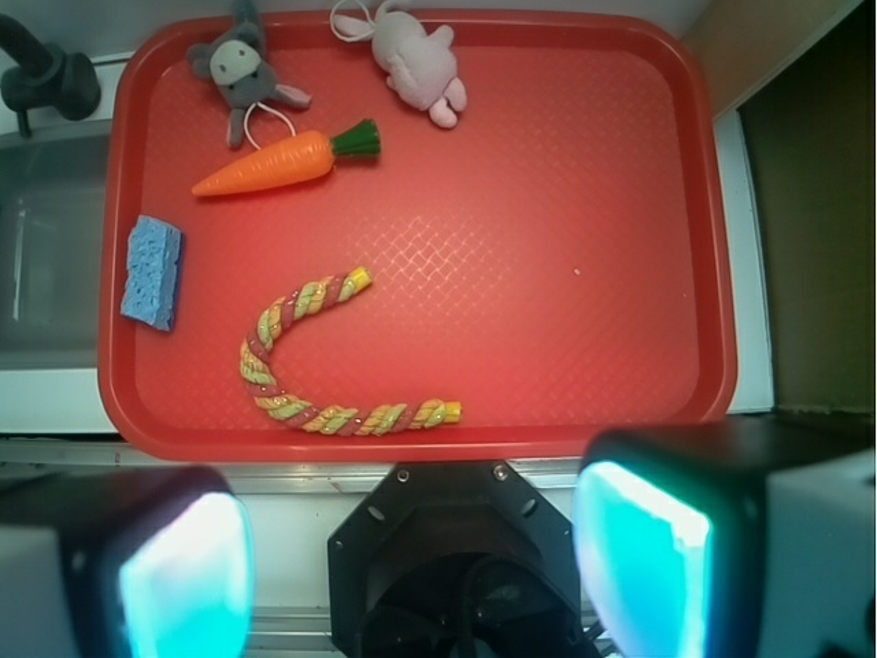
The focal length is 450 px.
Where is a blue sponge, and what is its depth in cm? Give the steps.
Pixel: (151, 272)
Opposite edges: (146, 323), (157, 220)
Apparent span = sqrt((157 - 146)**2 + (323 - 220)**2) = 104 px
True span ~ 6.7 cm
Distance = focal length * true span / apparent span = 450 * 6.7 / 104 = 29.0 cm
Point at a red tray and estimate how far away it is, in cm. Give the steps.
Pixel: (550, 206)
Opposite edges: (104, 239), (724, 233)
Apparent span = sqrt((724 - 104)**2 + (239 - 233)**2) = 620 px
True span ~ 41.0 cm
Distance = focal length * true span / apparent span = 450 * 41.0 / 620 = 29.8 cm
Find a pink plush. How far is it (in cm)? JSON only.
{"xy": [420, 62], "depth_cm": 28.8}
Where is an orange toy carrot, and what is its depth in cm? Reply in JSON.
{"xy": [269, 162], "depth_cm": 28.6}
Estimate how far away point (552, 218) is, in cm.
30.2
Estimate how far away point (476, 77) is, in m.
0.311
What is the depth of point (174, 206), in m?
0.302
